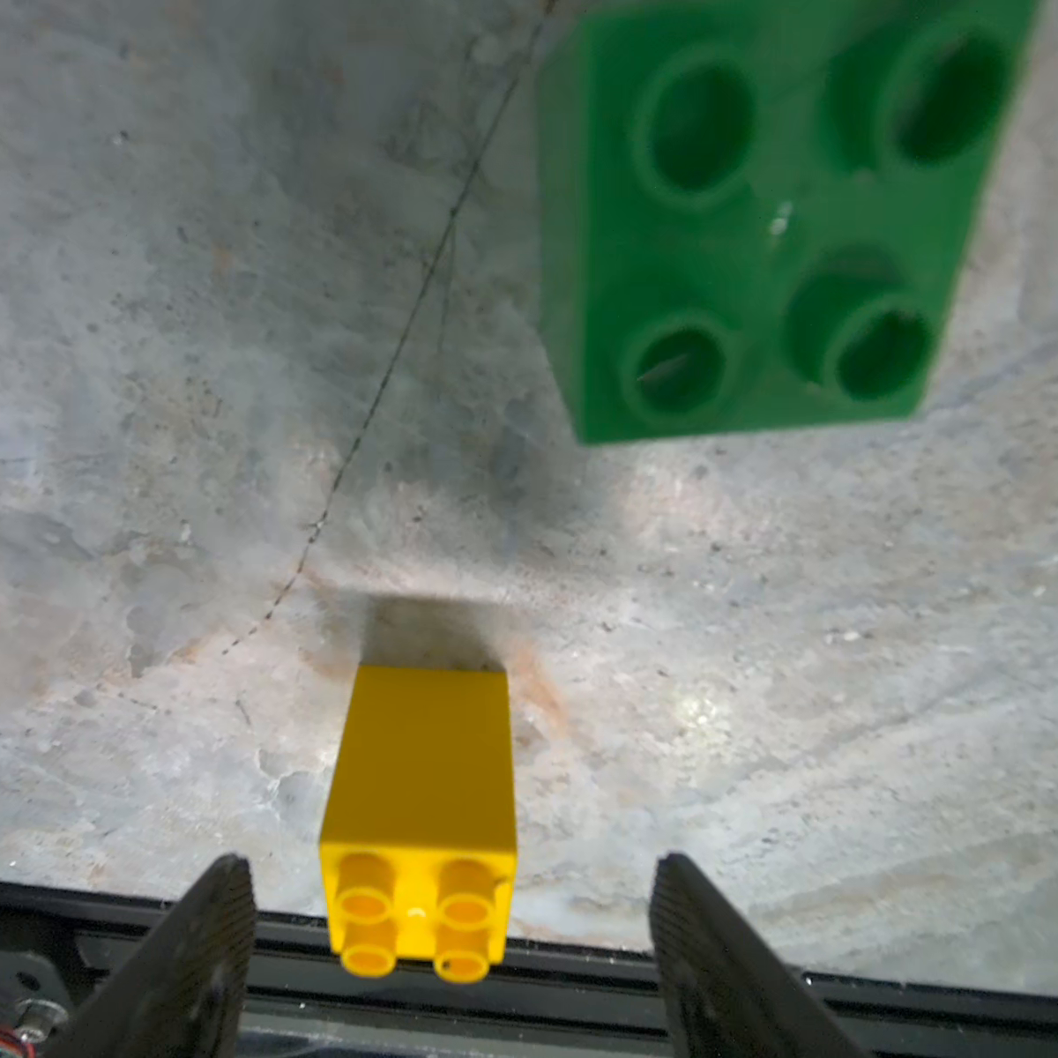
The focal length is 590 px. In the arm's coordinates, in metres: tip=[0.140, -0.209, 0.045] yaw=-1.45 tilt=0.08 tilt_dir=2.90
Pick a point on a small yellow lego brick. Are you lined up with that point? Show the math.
Small yellow lego brick: at (422, 778)
Spot straight below the gripper: (451, 876)
Offset right in the image: about -0.005 m
Offset up in the image: about 0.008 m
Image right, in the arm's axes = (cos(yaw), sin(yaw)) = (cos(-1.45), sin(-1.45)) = (0.121, -0.993)
Image up, in the arm's axes = (-sin(yaw), cos(yaw)) = (0.993, 0.121)
Move = offset right * image right + offset up * image up = -0.005 * (0.121, -0.993) + 0.008 * (0.993, 0.121) = (0.007, 0.006) m
Target = tip + move = (0.140, -0.209) + (0.007, 0.006) = (0.147, -0.203) m
Length of the move = sqrt(0.007^2 + 0.006^2) = 0.009 m
Lined up (within 0.02 m)? 0.009 < 0.02, so yes
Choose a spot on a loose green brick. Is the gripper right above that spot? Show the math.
Loose green brick: at (750, 211)
Spot straight below the gripper: (451, 876)
Offset right in the image: about 0.025 m
Offset up in the image: about 0.090 m
Image right, in the arm's axes = (cos(yaw), sin(yaw)) = (cos(-1.45), sin(-1.45)) = (0.121, -0.993)
Image up, in the arm's axes = (-sin(yaw), cos(yaw)) = (0.993, 0.121)
Move = offset right * image right + offset up * image up = 0.025 * (0.121, -0.993) + 0.090 * (0.993, 0.121) = (0.092, -0.014) m
Target = tip + move = (0.140, -0.209) + (0.092, -0.014) = (0.232, -0.223) m
Length of the move = sqrt(0.092^2 + (-0.014)^2) = 0.093 m
Lined up (within 0.02 m)? 0.093 >= 0.02, so no
